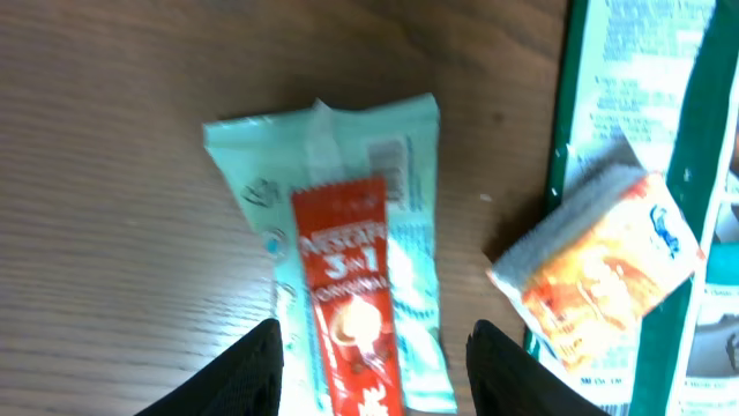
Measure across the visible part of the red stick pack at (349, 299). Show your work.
Physical size ≈ 2.7 cm
Endpoints: (313, 303), (390, 296)
Size in the image = sqrt((390 - 313)^2 + (303 - 296)^2) = 77 px
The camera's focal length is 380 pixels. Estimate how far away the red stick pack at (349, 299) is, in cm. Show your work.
Depth = focal length * physical size / size in the image = 380 * 2.7 / 77 = 13.3 cm
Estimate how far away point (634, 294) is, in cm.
14.6
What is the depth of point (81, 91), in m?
0.133
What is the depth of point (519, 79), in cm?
16.1
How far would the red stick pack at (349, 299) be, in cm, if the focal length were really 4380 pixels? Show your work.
Depth = focal length * physical size / size in the image = 4380 * 2.7 / 77 = 153.6 cm
